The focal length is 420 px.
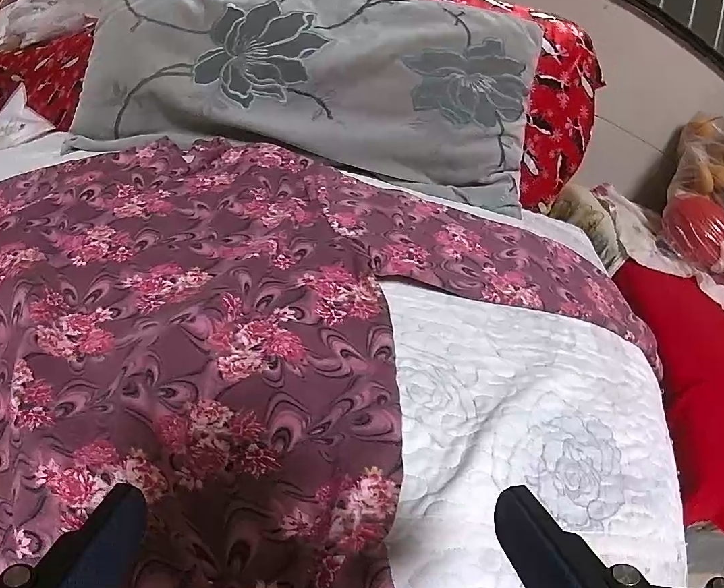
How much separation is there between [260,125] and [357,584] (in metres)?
0.490

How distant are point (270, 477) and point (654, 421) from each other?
322mm

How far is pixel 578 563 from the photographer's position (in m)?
0.066

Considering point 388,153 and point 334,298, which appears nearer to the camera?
point 334,298

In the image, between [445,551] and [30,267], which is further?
[30,267]

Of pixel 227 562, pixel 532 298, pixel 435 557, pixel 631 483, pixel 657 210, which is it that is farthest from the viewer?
pixel 657 210

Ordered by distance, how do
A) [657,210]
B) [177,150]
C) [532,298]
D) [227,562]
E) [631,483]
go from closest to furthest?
[227,562], [631,483], [532,298], [177,150], [657,210]

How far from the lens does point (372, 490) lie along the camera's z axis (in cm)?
17.9

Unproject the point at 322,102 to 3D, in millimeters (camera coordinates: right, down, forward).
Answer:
(-43, -238, 471)

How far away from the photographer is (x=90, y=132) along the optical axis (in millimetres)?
481

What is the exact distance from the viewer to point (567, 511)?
0.205 m

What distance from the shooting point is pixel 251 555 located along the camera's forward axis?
156 millimetres

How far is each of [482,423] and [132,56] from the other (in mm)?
598

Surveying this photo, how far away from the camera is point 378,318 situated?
0.293m

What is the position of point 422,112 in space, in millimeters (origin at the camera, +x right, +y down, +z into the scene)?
(76, -224, 471)

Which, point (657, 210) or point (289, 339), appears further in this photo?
point (657, 210)

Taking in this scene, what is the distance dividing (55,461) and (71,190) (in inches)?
12.51

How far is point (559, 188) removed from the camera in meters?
0.600

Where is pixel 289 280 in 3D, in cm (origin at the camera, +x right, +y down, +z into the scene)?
(-5.2, -1.0, 29.8)

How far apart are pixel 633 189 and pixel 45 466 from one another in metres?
1.105

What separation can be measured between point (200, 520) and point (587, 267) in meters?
0.467

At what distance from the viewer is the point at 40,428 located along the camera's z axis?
0.493ft

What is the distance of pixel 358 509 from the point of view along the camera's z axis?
17.3 cm
